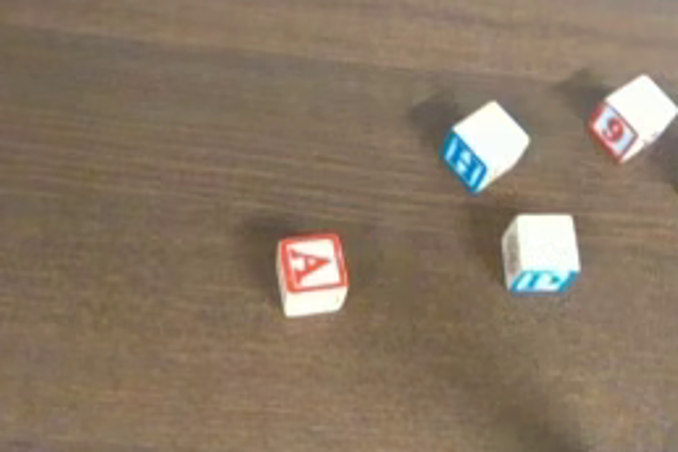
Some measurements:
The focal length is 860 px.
the top block at column 490, row 137 aperture needed ... 4.2 cm.
camera range to the top block at column 490, row 137 ... 45.4 cm.
